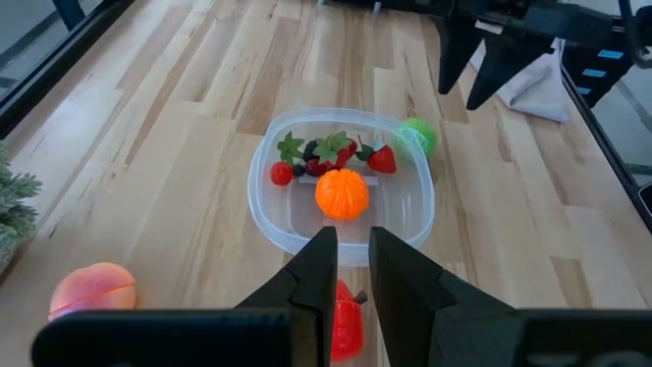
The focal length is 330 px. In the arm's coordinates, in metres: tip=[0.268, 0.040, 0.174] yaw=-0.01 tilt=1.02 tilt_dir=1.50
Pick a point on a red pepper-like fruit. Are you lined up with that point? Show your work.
Red pepper-like fruit: at (347, 322)
Where the gripper would land, going straight down: (318, 361)
Error right in the image ≈ 0.019 m
Error up in the image ≈ 0.019 m
Image right, in the arm's axes = (cos(yaw), sin(yaw)) = (cos(-0.01), sin(-0.01)) = (1.000, -0.010)
Image up, in the arm's axes = (-sin(yaw), cos(yaw)) = (0.010, 1.000)
Move = error right · image right + error up · image up = 0.019 · (1.000, -0.010) + 0.019 · (0.010, 1.000) = (0.019, 0.019) m
Target = tip + move = (0.268, 0.040) + (0.019, 0.019) = (0.287, 0.059) m
Length of the move = √(0.019² + 0.019²) = 0.027 m
Lined up (within 0.02 m)? 0.027 ≥ 0.02, so no
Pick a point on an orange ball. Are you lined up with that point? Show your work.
Orange ball: at (98, 286)
Where the gripper would land, going straight down: (318, 361)
Error right in the image ≈ -0.164 m
Error up in the image ≈ 0.038 m
Image right, in the arm's axes = (cos(yaw), sin(yaw)) = (cos(-0.01), sin(-0.01)) = (1.000, -0.010)
Image up, in the arm's axes = (-sin(yaw), cos(yaw)) = (0.010, 1.000)
Move = error right · image right + error up · image up = -0.164 · (1.000, -0.010) + 0.038 · (0.010, 1.000) = (-0.164, 0.040) m
Target = tip + move = (0.268, 0.040) + (-0.164, 0.040) = (0.104, 0.080) m
Length of the move = √((-0.164)² + 0.040²) = 0.169 m
Lined up (within 0.02 m)? 0.169 ≥ 0.02, so no
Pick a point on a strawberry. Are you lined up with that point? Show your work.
Strawberry: at (379, 158)
Where the gripper would land, going straight down: (318, 361)
Error right in the image ≈ 0.061 m
Error up in the image ≈ 0.195 m
Image right, in the arm's axes = (cos(yaw), sin(yaw)) = (cos(-0.01), sin(-0.01)) = (1.000, -0.010)
Image up, in the arm's axes = (-sin(yaw), cos(yaw)) = (0.010, 1.000)
Move = error right · image right + error up · image up = 0.061 · (1.000, -0.010) + 0.195 · (0.010, 1.000) = (0.063, 0.194) m
Target = tip + move = (0.268, 0.040) + (0.063, 0.194) = (0.331, 0.234) m
Length of the move = √(0.063² + 0.194²) = 0.204 m
Lined up (within 0.02 m)? 0.204 ≥ 0.02, so no
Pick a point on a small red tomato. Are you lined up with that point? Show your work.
Small red tomato: at (281, 173)
Where the gripper would land, going straight down: (318, 361)
Error right in the image ≈ -0.043 m
Error up in the image ≈ 0.172 m
Image right, in the arm's axes = (cos(yaw), sin(yaw)) = (cos(-0.01), sin(-0.01)) = (1.000, -0.010)
Image up, in the arm's axes = (-sin(yaw), cos(yaw)) = (0.010, 1.000)
Move = error right · image right + error up · image up = -0.043 · (1.000, -0.010) + 0.172 · (0.010, 1.000) = (-0.041, 0.172) m
Target = tip + move = (0.268, 0.040) + (-0.041, 0.172) = (0.227, 0.212) m
Length of the move = √((-0.041)² + 0.172²) = 0.177 m
Lined up (within 0.02 m)? 0.177 ≥ 0.02, so no
